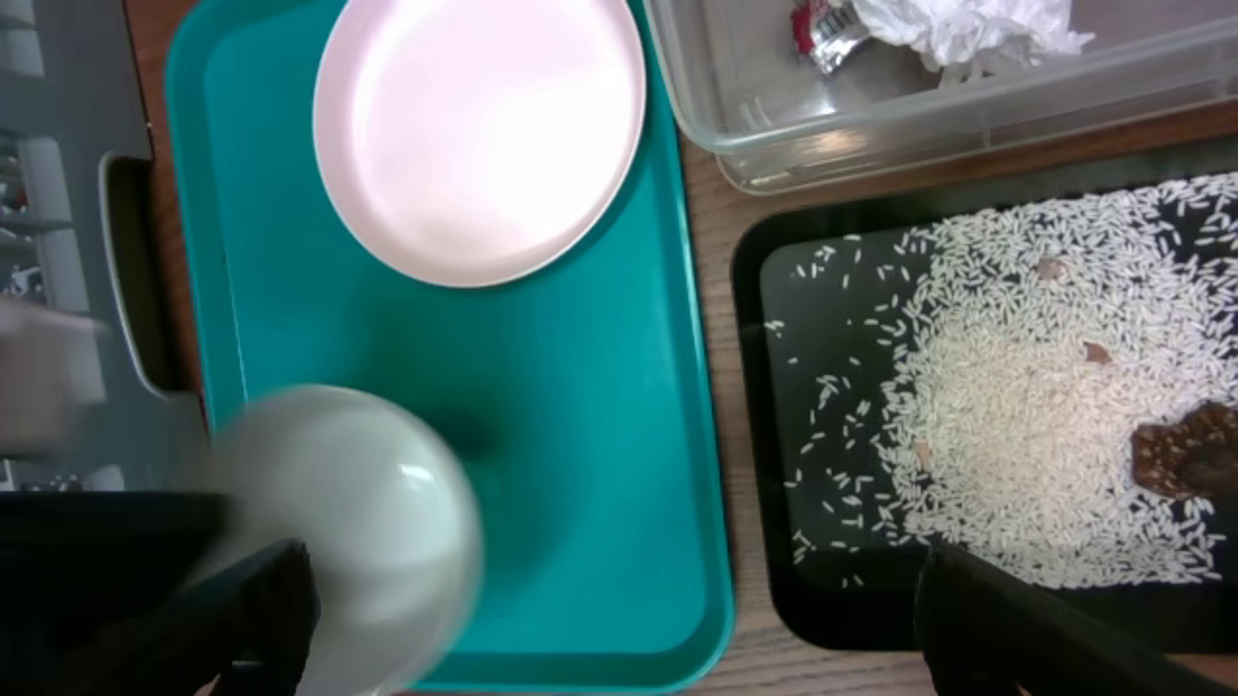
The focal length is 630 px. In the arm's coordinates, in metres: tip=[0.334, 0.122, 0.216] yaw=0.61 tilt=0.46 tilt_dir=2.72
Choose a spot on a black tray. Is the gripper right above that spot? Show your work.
Black tray: pixel (1180, 617)
Spot straight below the gripper: (725, 399)
Gap right in the picture ≈ 0.190 m
Gap up in the picture ≈ -0.084 m
Picture right, in the arm's axes = (cos(yaw), sin(yaw)) = (cos(0.61), sin(0.61)) = (0.820, 0.573)
Picture up, in the arm's axes = (-sin(yaw), cos(yaw)) = (-0.573, 0.820)
Move = gap right × picture right + gap up × picture up = 0.190 × (0.820, 0.573) + (-0.084) × (-0.573, 0.820) = (0.204, 0.040) m
New position = tip + move = (0.334, 0.122) + (0.204, 0.040) = (0.538, 0.162) m
Distance to move = √(0.204² + 0.040²) = 0.208 m
Lined up (within 0.02 m)? 0.208 ≥ 0.02, so no
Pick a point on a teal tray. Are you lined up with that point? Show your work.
Teal tray: pixel (548, 366)
Spot straight below the gripper: (725, 399)
Gap right in the picture ≈ -0.093 m
Gap up in the picture ≈ 0.013 m
Picture right, in the arm's axes = (cos(yaw), sin(yaw)) = (cos(0.61), sin(0.61)) = (0.820, 0.573)
Picture up, in the arm's axes = (-sin(yaw), cos(yaw)) = (-0.573, 0.820)
Move = gap right × picture right + gap up × picture up = -0.093 × (0.820, 0.573) + 0.013 × (-0.573, 0.820) = (-0.084, -0.043) m
New position = tip + move = (0.334, 0.122) + (-0.084, -0.043) = (0.250, 0.079) m
Distance to move = √((-0.084)² + (-0.043)²) = 0.094 m
Lined up (within 0.02 m)? 0.094 ≥ 0.02, so no
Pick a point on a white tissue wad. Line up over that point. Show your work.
White tissue wad: pixel (973, 37)
Spot straight below the gripper: (725, 399)
Gap right in the picture ≈ 0.090 m
Gap up in the picture ≈ 0.141 m
Picture right, in the arm's axes = (cos(yaw), sin(yaw)) = (cos(0.61), sin(0.61)) = (0.820, 0.573)
Picture up, in the arm's axes = (-sin(yaw), cos(yaw)) = (-0.573, 0.820)
Move = gap right × picture right + gap up × picture up = 0.090 × (0.820, 0.573) + 0.141 × (-0.573, 0.820) = (-0.007, 0.167) m
New position = tip + move = (0.334, 0.122) + (-0.007, 0.167) = (0.327, 0.289) m
Distance to move = √((-0.007)² + 0.167²) = 0.167 m
Lined up before the move (within 0.02 m)? 0.167 ≥ 0.02, so no
